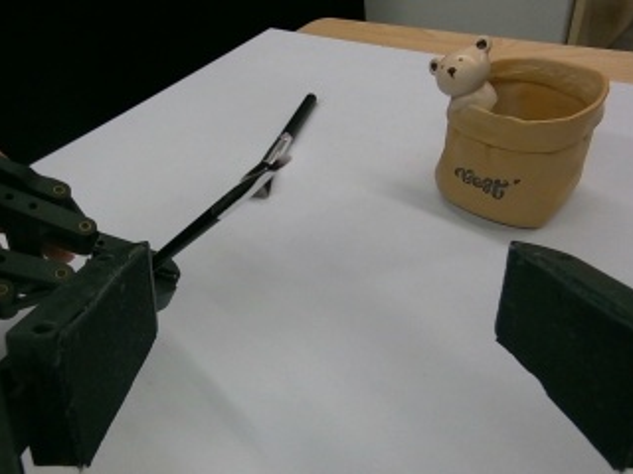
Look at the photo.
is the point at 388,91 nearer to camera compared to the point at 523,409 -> No
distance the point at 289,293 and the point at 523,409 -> 5.4 inches
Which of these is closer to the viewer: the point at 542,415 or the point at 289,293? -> Pretty sure it's the point at 542,415.
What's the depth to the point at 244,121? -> I'd say 17.3 inches.
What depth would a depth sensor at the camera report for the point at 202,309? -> I'd estimate 10.7 inches.
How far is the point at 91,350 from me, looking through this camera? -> Approximately 2.7 inches.
